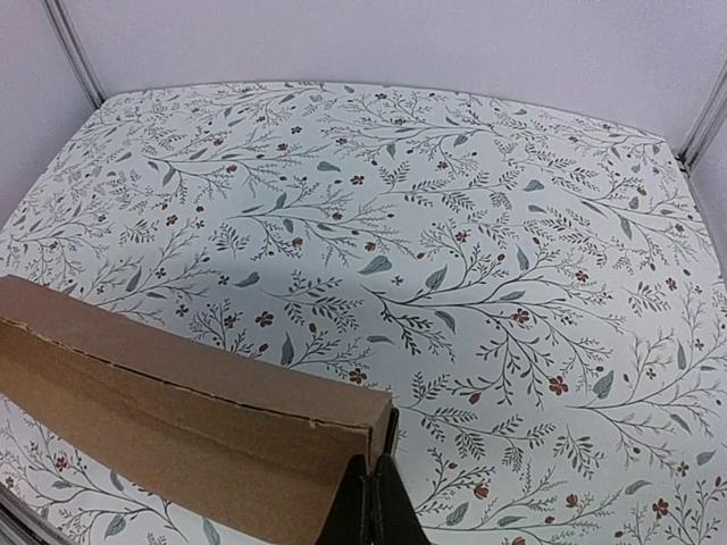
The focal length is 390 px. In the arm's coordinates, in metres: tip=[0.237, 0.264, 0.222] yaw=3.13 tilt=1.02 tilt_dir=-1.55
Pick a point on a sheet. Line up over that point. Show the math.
Sheet: pixel (495, 261)
Going straight down, the gripper lands at: (385, 489)
Error right in the picture ≈ 0.122 m
Error up in the picture ≈ 0.209 m
Picture right, in the arm's axes = (cos(yaw), sin(yaw)) = (cos(3.13), sin(3.13)) = (-1.000, 0.012)
Picture up, in the arm's axes = (-sin(yaw), cos(yaw)) = (-0.012, -1.000)
Move = error right × picture right + error up × picture up = 0.122 × (-1.000, 0.012) + 0.209 × (-0.012, -1.000) = (-0.125, -0.208) m
Goal = tip + move = (0.237, 0.264) + (-0.125, -0.208) = (0.112, 0.056) m
Distance to move = √((-0.125)² + (-0.208)²) = 0.243 m
Lined up to begin with (within 0.02 m)? 0.243 ≥ 0.02, so no
